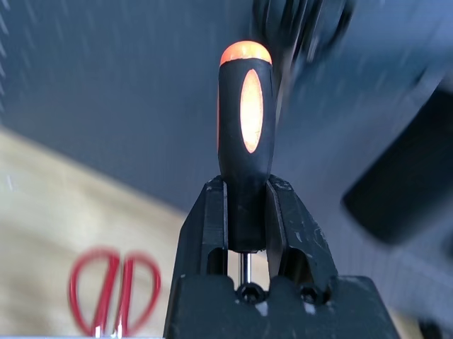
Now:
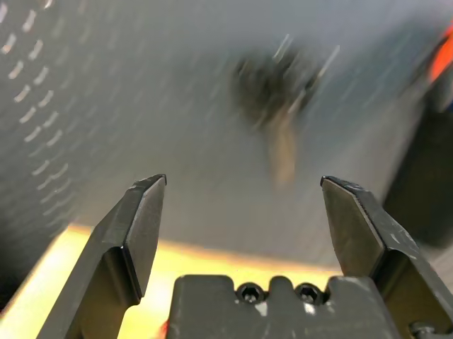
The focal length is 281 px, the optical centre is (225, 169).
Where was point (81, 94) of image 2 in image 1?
out of view
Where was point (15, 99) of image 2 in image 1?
out of view
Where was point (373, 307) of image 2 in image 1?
on the gripper
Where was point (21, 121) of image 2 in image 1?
out of view
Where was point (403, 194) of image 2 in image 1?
[380, 182]
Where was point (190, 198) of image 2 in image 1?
[153, 130]
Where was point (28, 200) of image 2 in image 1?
out of view
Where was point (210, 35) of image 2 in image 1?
out of view
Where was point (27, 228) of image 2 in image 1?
out of view
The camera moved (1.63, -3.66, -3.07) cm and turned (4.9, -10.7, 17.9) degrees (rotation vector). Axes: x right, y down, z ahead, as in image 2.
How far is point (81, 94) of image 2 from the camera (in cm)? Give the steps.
Same point in image 1: out of view, so can't triangulate
Depth by eye ~ 27.7 cm
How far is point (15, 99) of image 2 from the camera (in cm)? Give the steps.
Same point in image 1: out of view, so can't triangulate
Depth by eye ~ 28.5 cm
